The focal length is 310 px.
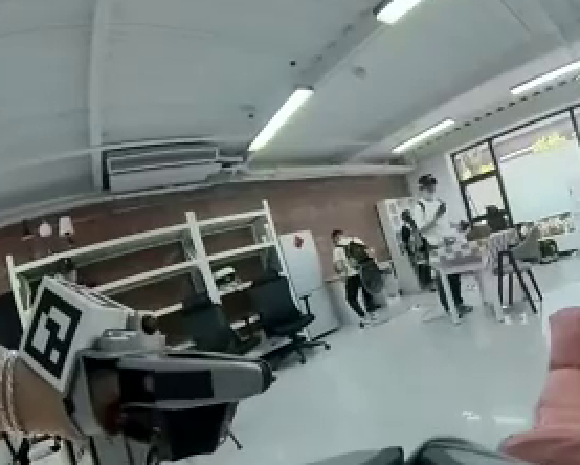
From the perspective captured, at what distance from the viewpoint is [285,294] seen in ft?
13.125

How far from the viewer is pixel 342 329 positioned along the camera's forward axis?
4386 mm

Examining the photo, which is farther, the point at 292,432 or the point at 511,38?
the point at 511,38

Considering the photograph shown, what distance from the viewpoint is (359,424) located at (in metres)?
1.680

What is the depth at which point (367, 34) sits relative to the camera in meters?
2.572

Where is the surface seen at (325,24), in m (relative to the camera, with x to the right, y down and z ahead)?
(0.192, -1.816, 2.649)

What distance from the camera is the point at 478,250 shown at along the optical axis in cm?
242.1

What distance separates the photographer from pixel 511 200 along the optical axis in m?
4.236

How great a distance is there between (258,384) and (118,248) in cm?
407.2

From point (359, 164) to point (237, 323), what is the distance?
3.333 meters

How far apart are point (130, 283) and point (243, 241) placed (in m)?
1.590

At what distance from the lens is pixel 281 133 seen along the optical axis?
15.000ft

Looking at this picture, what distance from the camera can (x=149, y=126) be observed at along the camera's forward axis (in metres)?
3.648

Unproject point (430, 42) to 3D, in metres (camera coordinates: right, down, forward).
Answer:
(1.302, -2.069, 2.973)

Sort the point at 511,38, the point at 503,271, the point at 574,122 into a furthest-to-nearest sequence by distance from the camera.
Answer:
the point at 574,122
the point at 511,38
the point at 503,271

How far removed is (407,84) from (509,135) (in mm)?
1967

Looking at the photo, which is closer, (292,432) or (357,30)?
(292,432)

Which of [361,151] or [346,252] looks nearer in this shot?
[346,252]

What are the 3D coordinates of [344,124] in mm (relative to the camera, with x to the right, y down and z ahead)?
(731, -1603, 4682)

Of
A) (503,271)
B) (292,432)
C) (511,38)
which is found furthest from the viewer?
(511,38)

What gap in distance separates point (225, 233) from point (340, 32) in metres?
2.880

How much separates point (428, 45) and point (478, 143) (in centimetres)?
224.5

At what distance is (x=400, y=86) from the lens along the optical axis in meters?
3.815
